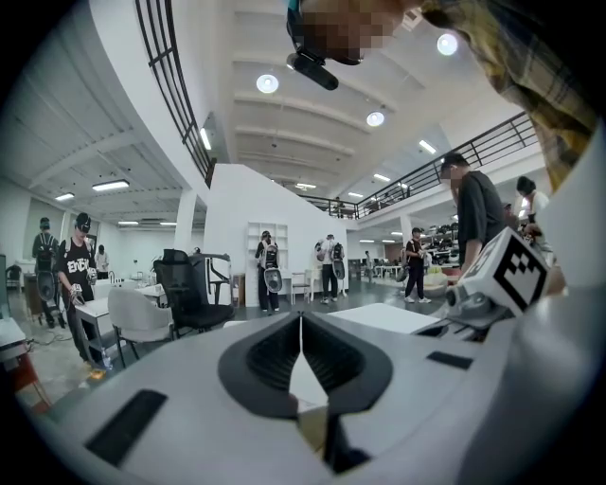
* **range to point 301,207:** 3.83 m.
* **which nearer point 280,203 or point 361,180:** Point 280,203.
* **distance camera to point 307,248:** 3.66 m.
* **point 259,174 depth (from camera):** 3.59 m.
